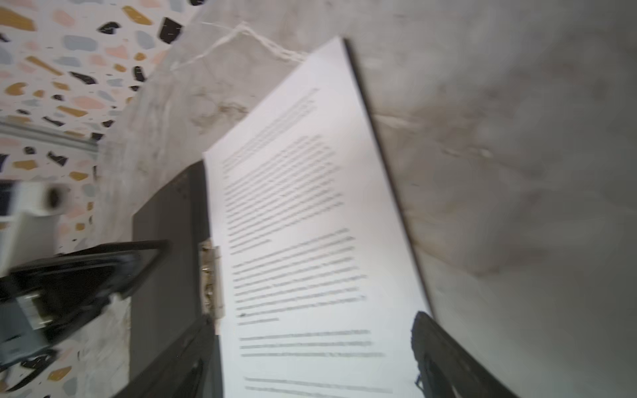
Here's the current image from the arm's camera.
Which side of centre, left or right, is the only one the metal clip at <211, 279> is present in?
left

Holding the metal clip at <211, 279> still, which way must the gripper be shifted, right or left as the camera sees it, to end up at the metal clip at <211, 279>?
left

